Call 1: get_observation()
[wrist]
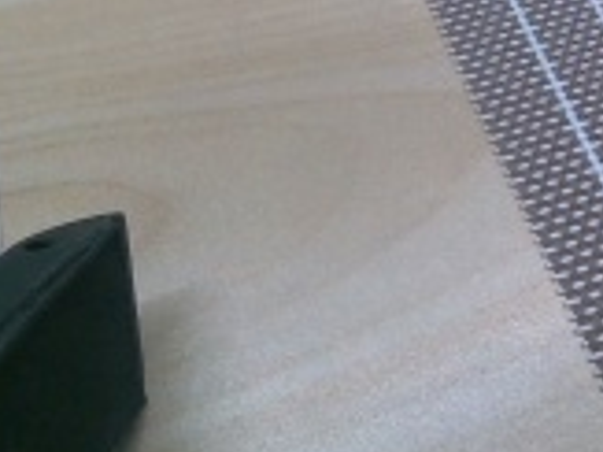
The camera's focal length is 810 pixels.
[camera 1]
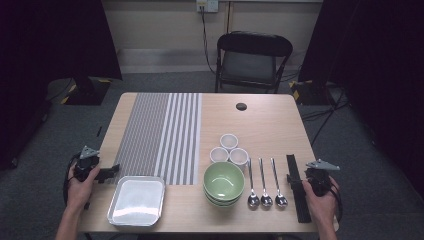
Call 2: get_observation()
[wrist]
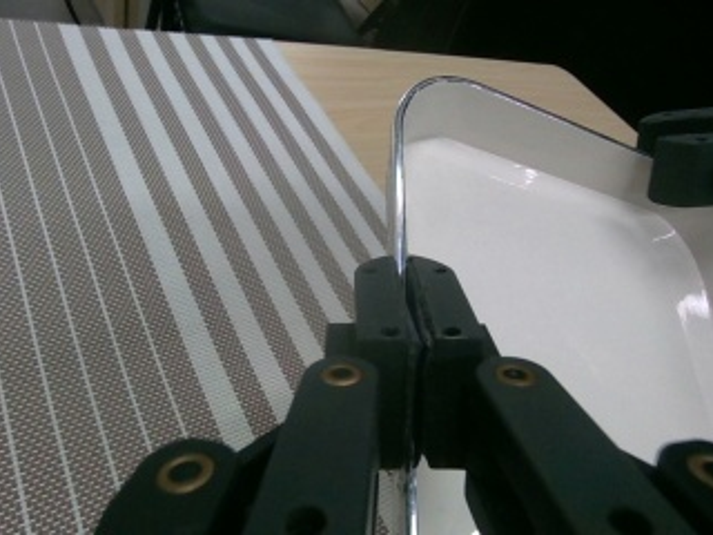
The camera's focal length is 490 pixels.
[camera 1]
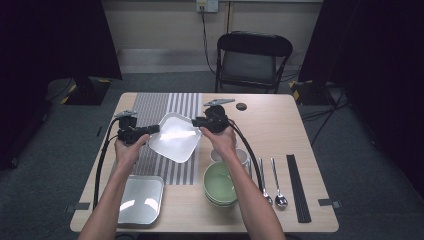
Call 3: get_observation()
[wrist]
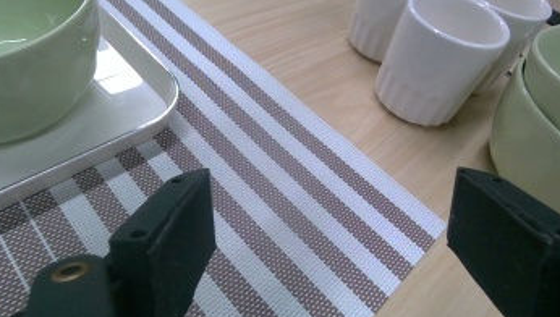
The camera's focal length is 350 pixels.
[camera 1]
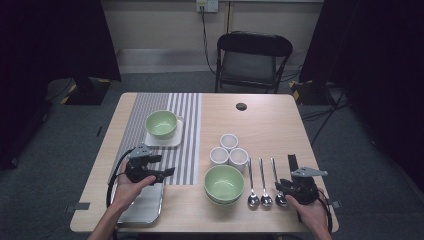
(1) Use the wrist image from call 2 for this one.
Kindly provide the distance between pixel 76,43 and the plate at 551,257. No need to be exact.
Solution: 12 inches
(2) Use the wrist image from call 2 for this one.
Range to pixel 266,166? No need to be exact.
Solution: 11 inches
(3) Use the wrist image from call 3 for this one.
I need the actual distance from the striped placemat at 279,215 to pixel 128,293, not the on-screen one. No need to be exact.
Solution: 5 inches
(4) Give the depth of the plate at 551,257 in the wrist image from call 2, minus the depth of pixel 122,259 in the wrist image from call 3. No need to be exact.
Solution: 4 inches
